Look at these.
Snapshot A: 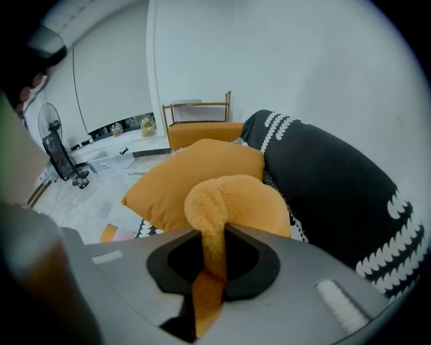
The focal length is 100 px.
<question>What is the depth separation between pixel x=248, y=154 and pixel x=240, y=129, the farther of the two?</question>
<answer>24.7 cm</answer>
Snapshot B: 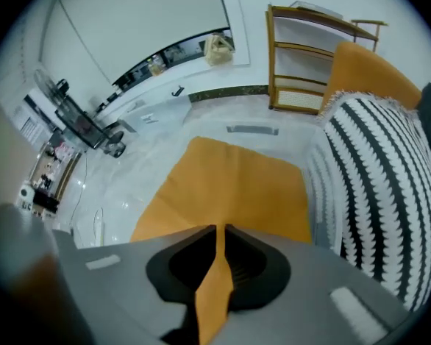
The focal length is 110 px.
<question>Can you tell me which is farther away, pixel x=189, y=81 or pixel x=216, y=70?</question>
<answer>pixel x=189, y=81</answer>
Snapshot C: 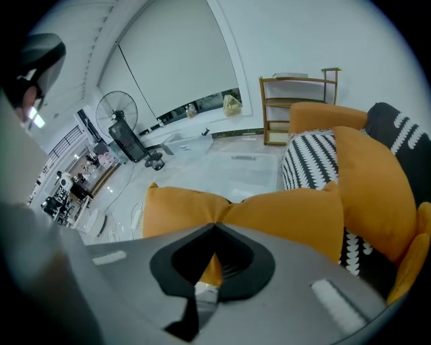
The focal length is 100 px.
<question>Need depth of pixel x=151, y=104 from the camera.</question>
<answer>160.8 cm</answer>
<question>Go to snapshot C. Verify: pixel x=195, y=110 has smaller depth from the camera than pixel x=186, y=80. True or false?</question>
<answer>false</answer>
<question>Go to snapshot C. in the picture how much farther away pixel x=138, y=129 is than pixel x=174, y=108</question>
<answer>69.4 cm</answer>
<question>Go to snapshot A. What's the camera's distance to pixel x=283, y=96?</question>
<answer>39.8 cm</answer>
